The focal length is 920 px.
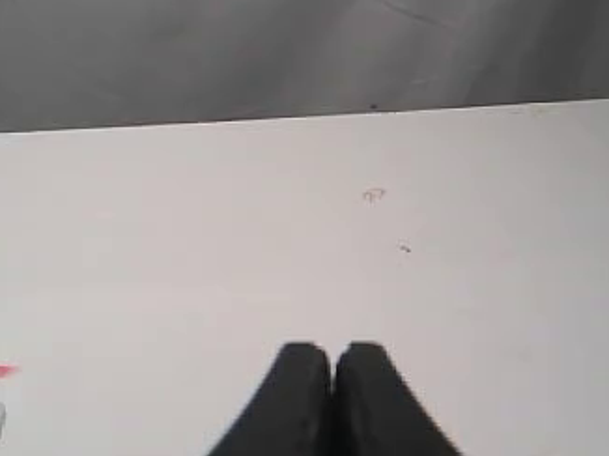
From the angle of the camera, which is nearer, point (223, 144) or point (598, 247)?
point (598, 247)

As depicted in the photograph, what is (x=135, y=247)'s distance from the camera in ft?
1.771

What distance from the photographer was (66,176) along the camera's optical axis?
2.055 feet

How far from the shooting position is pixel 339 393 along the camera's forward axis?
0.333ft

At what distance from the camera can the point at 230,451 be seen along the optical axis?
0.087m

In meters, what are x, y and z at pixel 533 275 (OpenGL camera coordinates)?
(0.122, -0.025, -0.492)

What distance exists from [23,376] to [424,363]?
0.190 m

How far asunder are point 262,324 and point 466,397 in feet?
0.367

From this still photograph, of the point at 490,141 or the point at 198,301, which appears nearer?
the point at 198,301

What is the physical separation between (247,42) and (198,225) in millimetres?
404

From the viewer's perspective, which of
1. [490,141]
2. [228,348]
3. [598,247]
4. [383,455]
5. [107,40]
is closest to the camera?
[383,455]

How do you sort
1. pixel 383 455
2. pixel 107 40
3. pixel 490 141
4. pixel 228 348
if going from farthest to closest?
pixel 107 40, pixel 490 141, pixel 228 348, pixel 383 455

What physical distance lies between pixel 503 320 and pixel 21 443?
232mm

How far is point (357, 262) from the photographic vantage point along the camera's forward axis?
513mm

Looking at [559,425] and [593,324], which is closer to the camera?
[559,425]

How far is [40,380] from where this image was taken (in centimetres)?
44.0

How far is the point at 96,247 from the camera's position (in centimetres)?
54.2

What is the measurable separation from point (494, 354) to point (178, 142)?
1.022 ft

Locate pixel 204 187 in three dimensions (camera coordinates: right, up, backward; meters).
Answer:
(-0.065, 0.026, -0.599)

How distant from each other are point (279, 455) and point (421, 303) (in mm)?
395

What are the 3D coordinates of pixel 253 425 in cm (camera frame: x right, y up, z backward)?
(-0.5, -2.0, -9.3)

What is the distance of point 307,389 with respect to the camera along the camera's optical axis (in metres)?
0.101

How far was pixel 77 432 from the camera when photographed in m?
0.407
